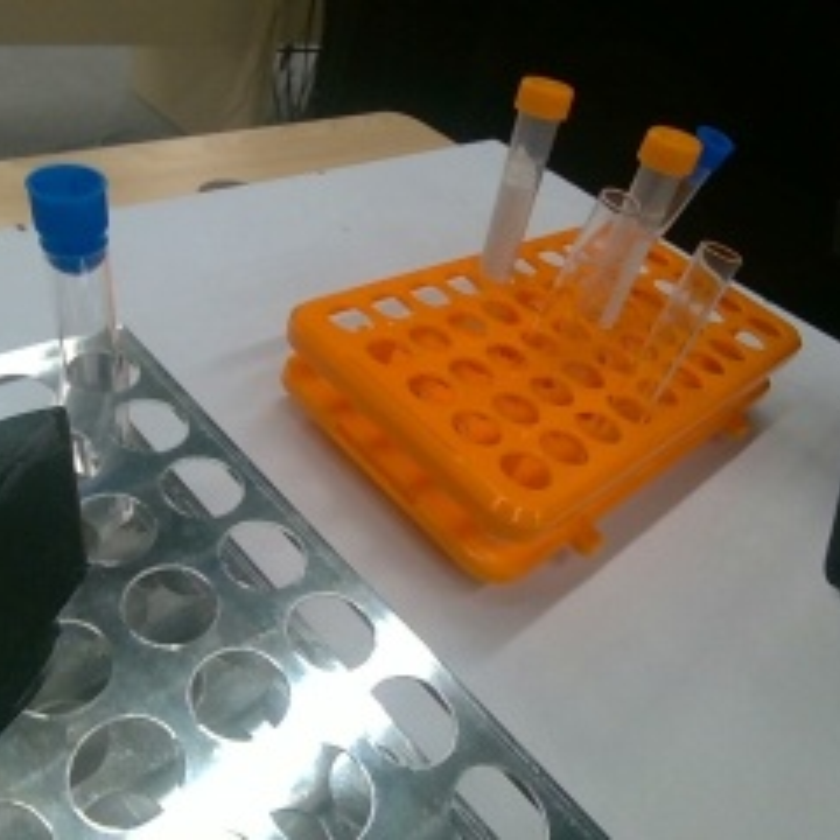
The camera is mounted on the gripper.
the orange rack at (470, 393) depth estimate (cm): 27.4
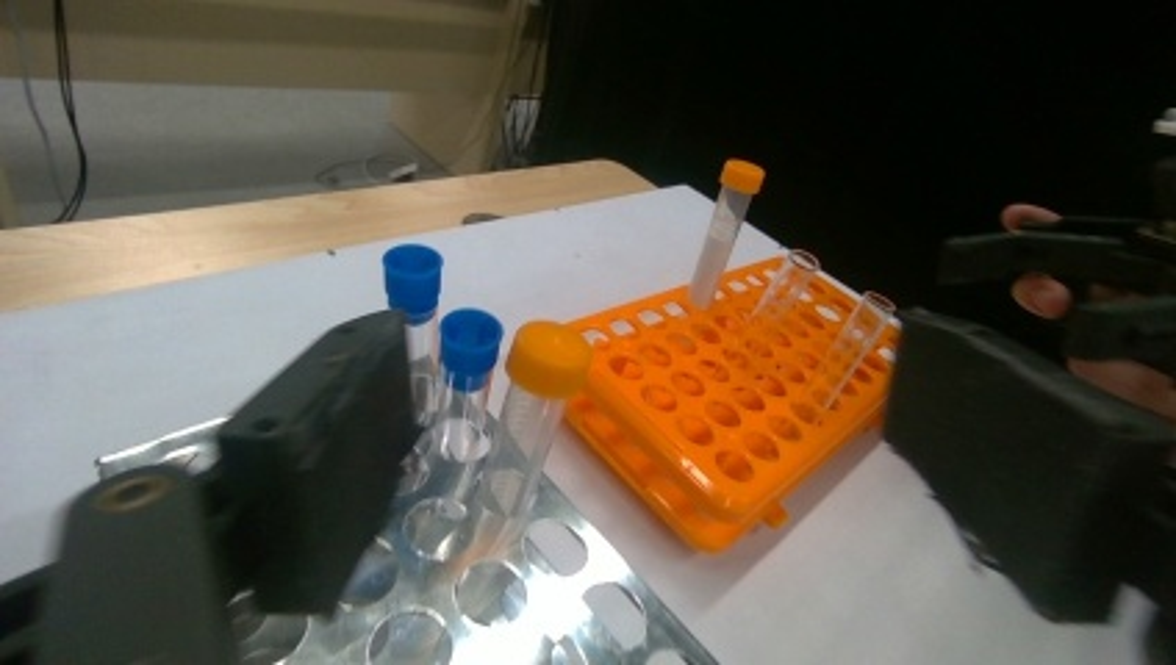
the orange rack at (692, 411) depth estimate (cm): 27.5
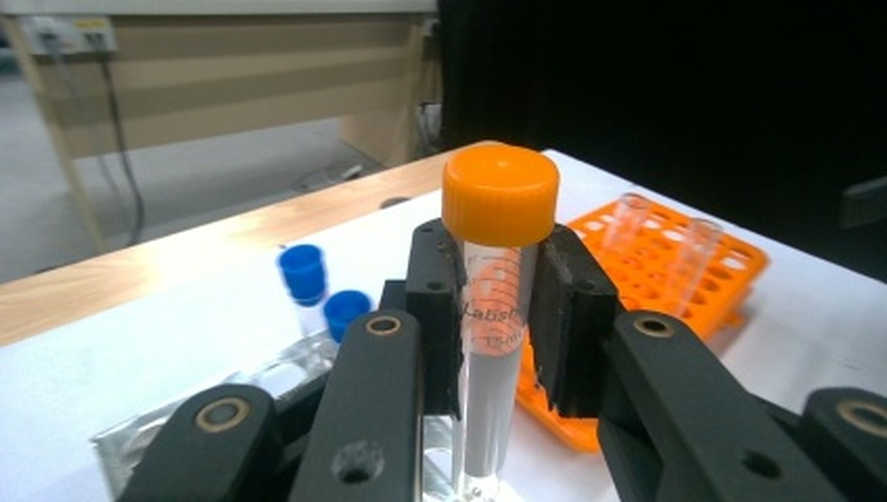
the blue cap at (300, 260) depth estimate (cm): 16.5
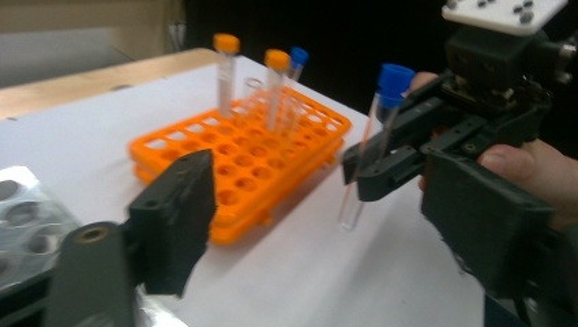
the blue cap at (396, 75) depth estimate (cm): 14.8
